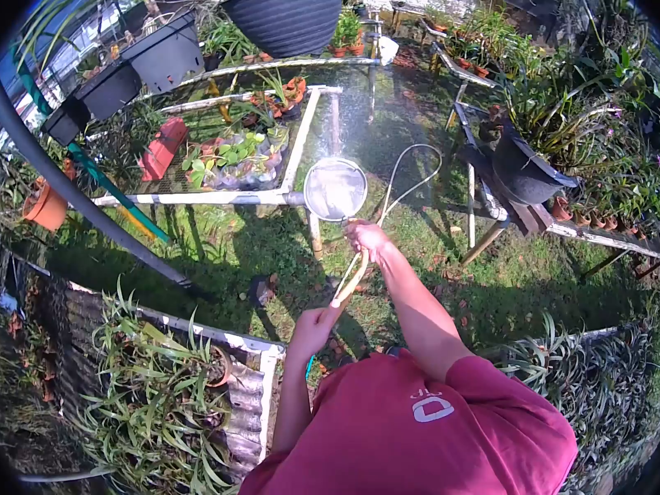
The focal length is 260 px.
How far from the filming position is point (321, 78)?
2213 millimetres

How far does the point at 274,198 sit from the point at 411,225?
38.86 inches

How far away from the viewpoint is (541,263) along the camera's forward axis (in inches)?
58.69

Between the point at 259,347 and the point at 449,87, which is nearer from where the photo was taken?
the point at 259,347

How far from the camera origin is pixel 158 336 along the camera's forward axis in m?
0.60

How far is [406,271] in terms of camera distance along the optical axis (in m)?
0.48

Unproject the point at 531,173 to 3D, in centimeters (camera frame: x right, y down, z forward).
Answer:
(77.2, -29.3, 71.6)

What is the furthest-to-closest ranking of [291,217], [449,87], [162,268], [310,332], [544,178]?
[449,87] > [291,217] > [162,268] > [544,178] > [310,332]

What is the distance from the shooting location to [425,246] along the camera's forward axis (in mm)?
1615

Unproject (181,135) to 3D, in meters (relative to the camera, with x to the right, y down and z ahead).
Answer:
(-0.987, -0.747, 1.353)

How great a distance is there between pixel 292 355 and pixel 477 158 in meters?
1.25

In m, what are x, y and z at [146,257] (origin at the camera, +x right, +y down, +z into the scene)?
(-0.757, 0.037, 0.844)

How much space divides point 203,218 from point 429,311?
1847 mm

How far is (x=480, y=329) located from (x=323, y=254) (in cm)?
114.3

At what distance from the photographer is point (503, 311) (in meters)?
1.37

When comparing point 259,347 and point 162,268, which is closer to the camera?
point 259,347

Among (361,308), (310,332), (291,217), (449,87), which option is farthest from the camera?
(449,87)

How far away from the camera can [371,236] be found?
54.6 cm

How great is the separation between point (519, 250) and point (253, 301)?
1942 millimetres

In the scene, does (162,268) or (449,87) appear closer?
(162,268)

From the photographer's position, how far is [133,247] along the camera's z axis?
0.76 meters

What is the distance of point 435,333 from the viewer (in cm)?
39.0

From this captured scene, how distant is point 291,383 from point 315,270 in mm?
1184
